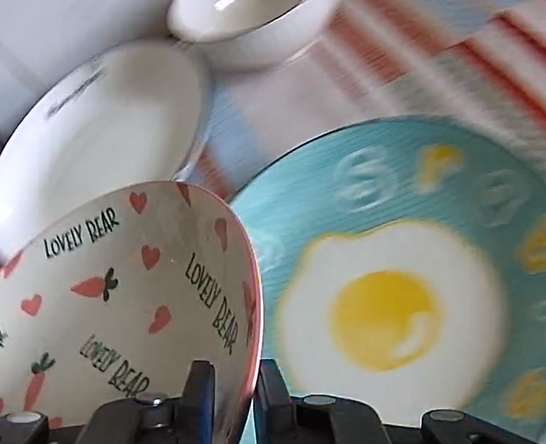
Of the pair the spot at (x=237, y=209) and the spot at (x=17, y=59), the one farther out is the spot at (x=17, y=59).
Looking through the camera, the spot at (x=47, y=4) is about 42.6 cm away.
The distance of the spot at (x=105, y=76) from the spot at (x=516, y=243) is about 34.2 cm.
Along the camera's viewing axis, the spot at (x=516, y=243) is 25.0 cm out.
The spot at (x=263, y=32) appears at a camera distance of 34.3 cm.
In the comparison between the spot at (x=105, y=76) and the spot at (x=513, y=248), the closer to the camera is the spot at (x=513, y=248).
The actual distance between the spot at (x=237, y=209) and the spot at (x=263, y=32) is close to 11.6 cm.
